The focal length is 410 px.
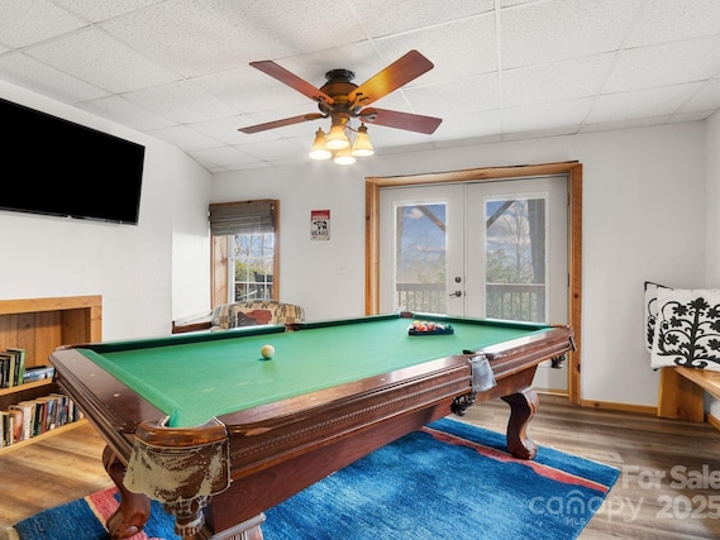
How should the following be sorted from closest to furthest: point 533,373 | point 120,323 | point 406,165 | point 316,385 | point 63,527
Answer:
point 316,385 < point 63,527 < point 533,373 < point 120,323 < point 406,165

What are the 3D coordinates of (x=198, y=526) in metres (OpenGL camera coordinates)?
(-0.35, -0.55, -0.88)

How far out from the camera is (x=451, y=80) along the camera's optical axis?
8.70 feet

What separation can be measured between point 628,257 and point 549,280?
649 millimetres

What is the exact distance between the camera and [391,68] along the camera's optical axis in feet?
6.10

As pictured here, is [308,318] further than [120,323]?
Yes

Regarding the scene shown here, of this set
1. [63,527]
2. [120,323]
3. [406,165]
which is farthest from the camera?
[406,165]

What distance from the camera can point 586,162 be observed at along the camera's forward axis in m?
3.67

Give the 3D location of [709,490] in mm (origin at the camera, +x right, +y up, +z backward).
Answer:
(1806, -1142, -2194)

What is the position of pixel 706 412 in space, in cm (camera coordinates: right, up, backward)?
(264, -109, -322)

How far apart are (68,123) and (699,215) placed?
15.8ft

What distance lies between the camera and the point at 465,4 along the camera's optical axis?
1.89 metres

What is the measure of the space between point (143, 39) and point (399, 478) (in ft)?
8.91

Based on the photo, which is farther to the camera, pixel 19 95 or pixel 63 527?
pixel 19 95

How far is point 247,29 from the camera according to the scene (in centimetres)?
206

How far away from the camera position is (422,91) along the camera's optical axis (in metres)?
2.80

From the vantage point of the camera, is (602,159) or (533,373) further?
(602,159)

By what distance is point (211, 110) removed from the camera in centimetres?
313

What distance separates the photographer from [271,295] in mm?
4814

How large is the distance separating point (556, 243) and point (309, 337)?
9.27ft

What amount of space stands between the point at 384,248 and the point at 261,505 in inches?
141

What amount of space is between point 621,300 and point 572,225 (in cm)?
75

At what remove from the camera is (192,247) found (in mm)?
4586
